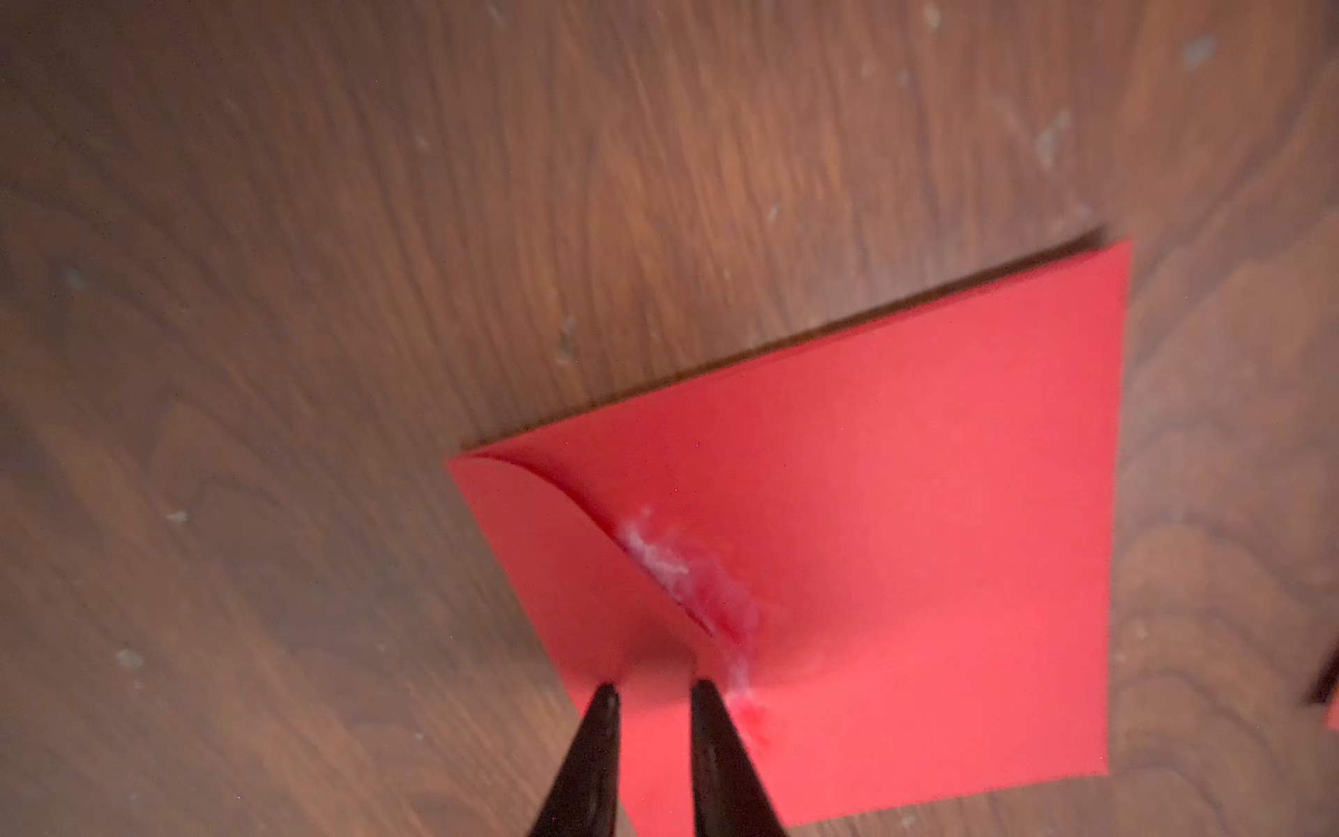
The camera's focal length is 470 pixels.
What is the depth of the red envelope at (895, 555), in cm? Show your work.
Actual size ≈ 11.1 cm
Opposite edges: (537, 633), (1112, 508)
Size in pixels = √((1112 - 537)² + (633 - 508)²) = 588 px
Depth = focal length · actual size / size in pixels = 470 · 11.1 / 588 = 8.9 cm
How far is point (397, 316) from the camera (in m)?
0.079
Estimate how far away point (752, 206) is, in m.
0.070
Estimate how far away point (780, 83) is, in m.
0.065
